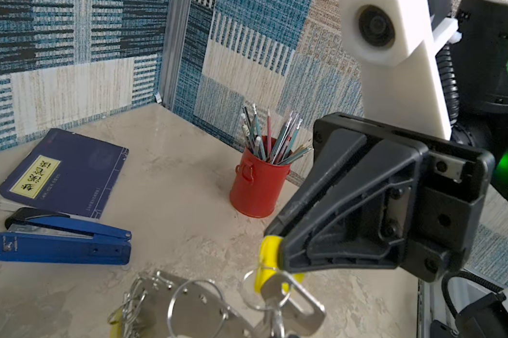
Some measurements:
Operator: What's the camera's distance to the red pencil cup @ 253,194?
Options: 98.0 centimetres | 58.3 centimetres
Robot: 58.3 centimetres
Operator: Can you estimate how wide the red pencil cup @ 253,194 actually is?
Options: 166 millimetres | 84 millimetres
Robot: 84 millimetres
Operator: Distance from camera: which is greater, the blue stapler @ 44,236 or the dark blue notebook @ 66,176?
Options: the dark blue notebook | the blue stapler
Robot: the dark blue notebook
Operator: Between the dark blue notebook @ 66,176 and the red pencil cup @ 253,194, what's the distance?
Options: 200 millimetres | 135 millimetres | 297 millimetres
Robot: 297 millimetres
